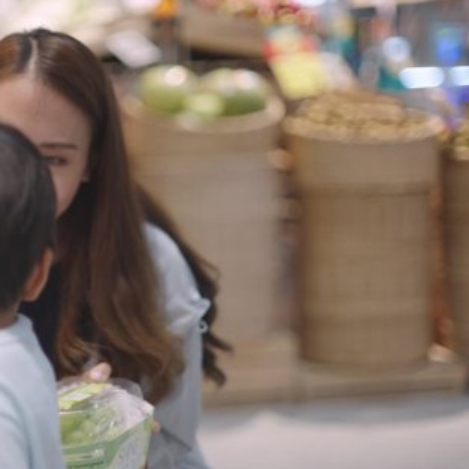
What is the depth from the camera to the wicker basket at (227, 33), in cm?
650.4
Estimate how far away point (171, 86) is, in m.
5.40
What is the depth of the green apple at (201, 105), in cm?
535.0
